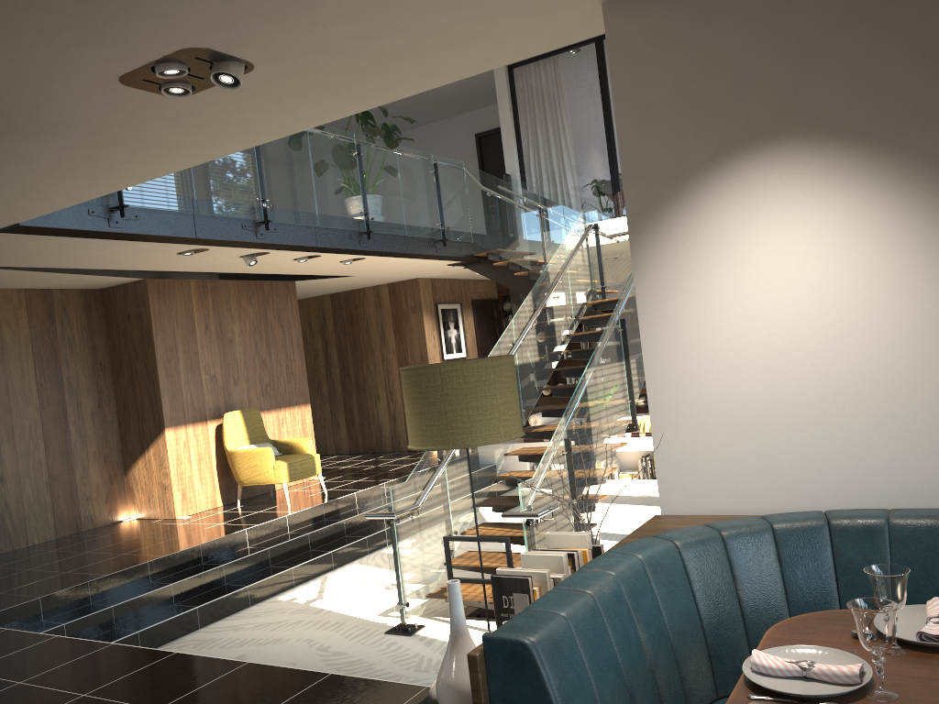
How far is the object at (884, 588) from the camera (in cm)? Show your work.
Edges: (894, 564), (889, 654)
Actual size ≈ 21.2 cm
Apparent size = √((894 - 889)² + (654 - 564)²) = 90 px
Focal length ≈ 810 px
Depth = focal length · actual size / apparent size = 810 · 21.2 / 90 = 190.8 cm
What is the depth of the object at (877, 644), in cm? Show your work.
Edges: (872, 597), (873, 700)
Actual size ≈ 21.4 cm
Apparent size = √((873 - 872)² + (700 - 597)²) = 103 px
Depth = focal length · actual size / apparent size = 810 · 21.4 / 103 = 168.3 cm
